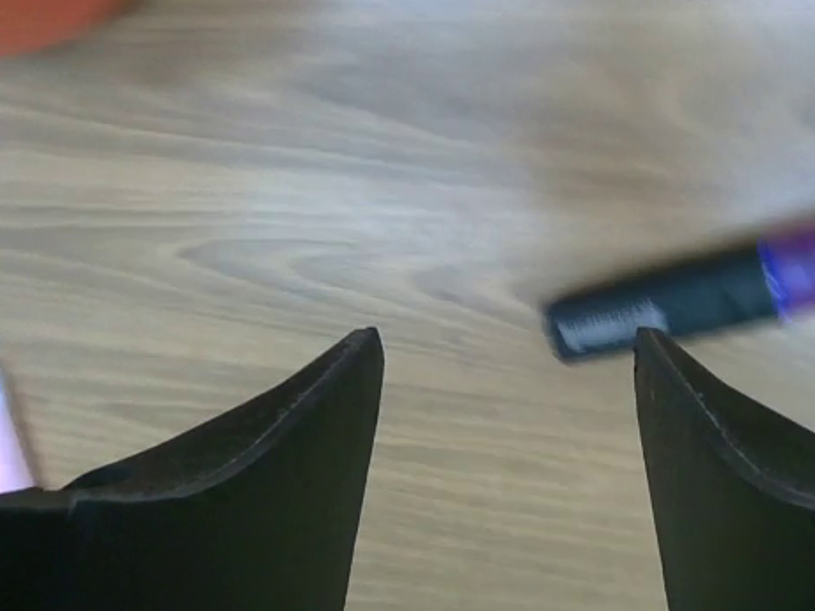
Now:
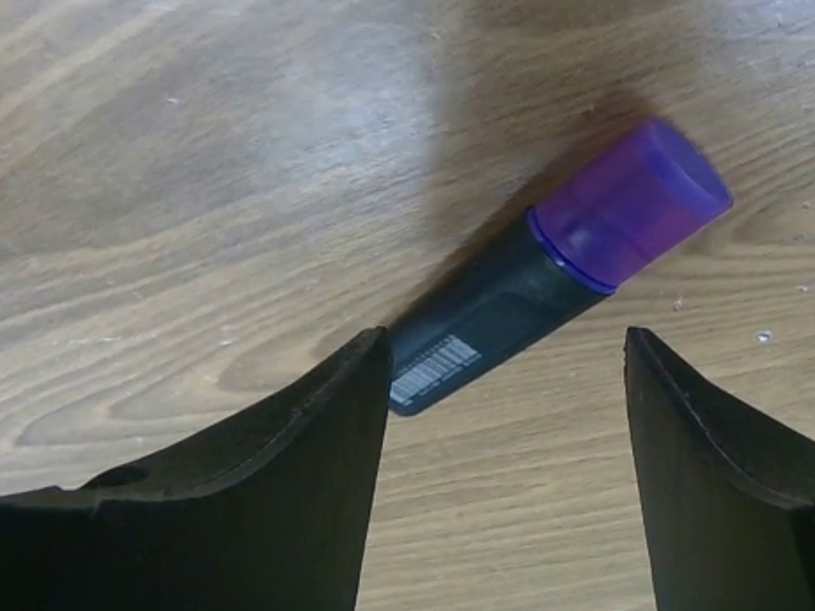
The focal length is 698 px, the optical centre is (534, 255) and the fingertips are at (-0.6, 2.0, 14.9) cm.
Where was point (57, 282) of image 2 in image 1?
[370, 142]
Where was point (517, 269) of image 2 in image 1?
[731, 276]
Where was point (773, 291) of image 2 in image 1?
out of view
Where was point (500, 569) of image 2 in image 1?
[494, 561]
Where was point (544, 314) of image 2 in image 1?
[734, 315]
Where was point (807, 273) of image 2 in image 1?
out of view
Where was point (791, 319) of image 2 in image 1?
out of view
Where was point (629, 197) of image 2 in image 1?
out of view
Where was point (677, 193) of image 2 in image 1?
out of view
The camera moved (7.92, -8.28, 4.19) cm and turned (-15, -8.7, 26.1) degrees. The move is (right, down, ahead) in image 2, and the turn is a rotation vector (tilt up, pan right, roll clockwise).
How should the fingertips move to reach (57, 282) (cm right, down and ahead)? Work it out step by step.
Same point in image 1: (370, 142)
Lens distortion: small
With the camera's turn undone = (370, 142) rotated by (15, 8.7, -26.1) degrees = (393, 20)
Parallax in x = 393 − 57 = 336 px
Pixels from centre = 393 − 534 = -141 px
Depth = (focal length × move right − pixels from centre × move ahead) ÷ parallax = (698 × 7.92 − (-141) × 4.19) ÷ 336 = (5528.16 − (-590.79)) ÷ 336 = 6118.95 ÷ 336 = 18.2 cm
Right of the camera ≈ -12.6 cm
Down from the camera ≈ 0.7 cm
From the fingertips = (right, down, depth) − fingertips = (-12.6, 0.7, 18.2) − (-0.6, 2.0, 14.9) = (-12.0, -1.3, 3.3) cm
Between the fingers? no
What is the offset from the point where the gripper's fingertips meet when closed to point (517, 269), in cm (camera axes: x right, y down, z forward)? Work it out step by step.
Same point in image 1: (731, 276)
Lens distortion: small
With the camera's turn undone = (731, 276) rotated by (15, 8.7, -26.1) degrees = (804, -33)
Parallax in y = -33 − 269 = -302 px
Pixels from centre = -33 − 255 = -288 px
Depth = (focal length × move down − pixels from centre × move ahead) ÷ parallax = (698 × (-8.28) − (-288) × 4.19) ÷ (-302) = (-5779.44 − (-1206.72)) ÷ (-302) = -4572.72 ÷ (-302) = 15.1 cm
Right of the camera = (x − centre x) × depth ÷ focal length = (517 − 534) × 15.1 ÷ 698 = -0.4 cm
Down from the camera = (y − centre y) × depth ÷ focal length = (269 − 255) × 15.1 ÷ 698 = 0.3 cm
From the fingertips = (right, down, depth) − fingertips = (-0.4, 0.3, 15.1) − (-0.6, 2.0, 14.9) = (0.2, -1.7, 0.2) cm
Between the fingers? maybe
